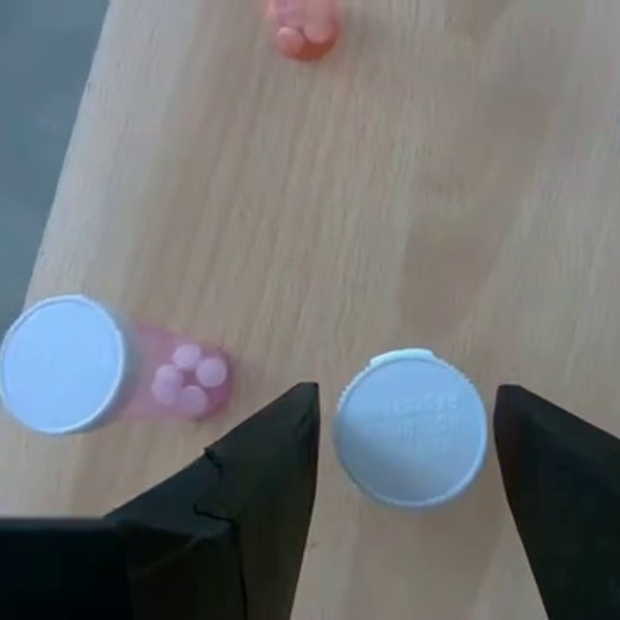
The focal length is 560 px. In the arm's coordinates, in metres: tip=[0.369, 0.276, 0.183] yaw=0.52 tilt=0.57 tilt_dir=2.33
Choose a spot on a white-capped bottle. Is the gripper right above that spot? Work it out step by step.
White-capped bottle: at (412, 427)
Where the gripper would land: (418, 411)
Gap right in the picture ≈ 0.000 m
Gap up in the picture ≈ -0.004 m
Picture right, in the arm's axes = (cos(yaw), sin(yaw)) = (cos(0.52), sin(0.52)) = (0.868, 0.497)
Picture up, in the arm's axes = (-sin(yaw), cos(yaw)) = (-0.497, 0.868)
Move = gap right * picture right + gap up * picture up = 0.000 * (0.868, 0.497) + (-0.004) * (-0.497, 0.868) = (0.002, -0.003) m
Target = tip + move = (0.369, 0.276) + (0.002, -0.003) = (0.371, 0.273) m
Distance to move = sqrt(0.002^2 + (-0.003)^2) = 0.004 m
Lined up (within 0.02 m)? 0.004 < 0.02, so yes
